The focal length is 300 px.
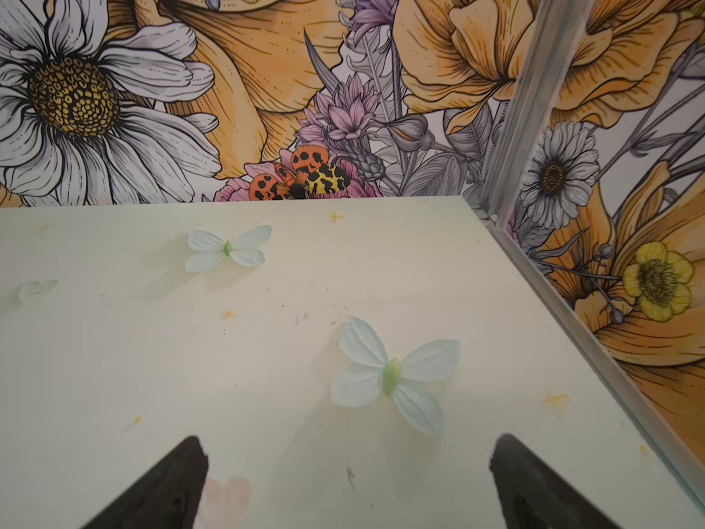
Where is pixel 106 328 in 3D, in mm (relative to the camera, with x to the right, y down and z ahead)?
(-225, 55, 266)

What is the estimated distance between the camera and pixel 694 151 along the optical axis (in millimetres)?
243

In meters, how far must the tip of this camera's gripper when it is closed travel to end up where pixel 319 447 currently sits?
0.122

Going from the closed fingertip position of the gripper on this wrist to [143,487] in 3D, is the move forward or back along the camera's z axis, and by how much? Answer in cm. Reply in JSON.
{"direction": "back", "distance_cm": 2.5}

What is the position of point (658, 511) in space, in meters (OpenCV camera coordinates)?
(0.186, 0.139, 0.176)

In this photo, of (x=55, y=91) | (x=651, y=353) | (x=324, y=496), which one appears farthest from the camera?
(x=55, y=91)

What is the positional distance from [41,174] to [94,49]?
0.636 ft

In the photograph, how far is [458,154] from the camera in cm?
46.2

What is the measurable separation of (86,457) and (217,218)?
27.1 centimetres

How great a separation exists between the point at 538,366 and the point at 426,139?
32.1cm

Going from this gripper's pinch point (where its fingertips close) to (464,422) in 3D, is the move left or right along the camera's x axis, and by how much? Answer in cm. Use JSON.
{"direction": "right", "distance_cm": 8.1}

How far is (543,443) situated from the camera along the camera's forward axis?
20.2 centimetres

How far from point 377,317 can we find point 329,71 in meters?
0.287

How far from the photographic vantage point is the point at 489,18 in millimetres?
364

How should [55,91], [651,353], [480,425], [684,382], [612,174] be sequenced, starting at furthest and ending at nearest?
1. [55,91]
2. [612,174]
3. [651,353]
4. [684,382]
5. [480,425]

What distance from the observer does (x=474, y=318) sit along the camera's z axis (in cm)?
28.3

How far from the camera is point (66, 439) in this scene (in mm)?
196

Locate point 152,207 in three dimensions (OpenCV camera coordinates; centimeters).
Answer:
(-28.0, -7.4, 41.2)

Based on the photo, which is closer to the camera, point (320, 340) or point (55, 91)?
point (320, 340)

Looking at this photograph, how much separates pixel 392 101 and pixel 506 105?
6.40 inches

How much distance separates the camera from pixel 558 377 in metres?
0.239

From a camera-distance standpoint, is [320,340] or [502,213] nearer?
[320,340]

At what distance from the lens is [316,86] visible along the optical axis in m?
0.380

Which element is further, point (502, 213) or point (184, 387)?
point (502, 213)

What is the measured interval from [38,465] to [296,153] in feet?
1.258

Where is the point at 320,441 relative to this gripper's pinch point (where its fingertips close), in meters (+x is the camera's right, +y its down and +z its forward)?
(-0.021, 0.059, 0.106)

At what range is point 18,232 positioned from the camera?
0.361 meters
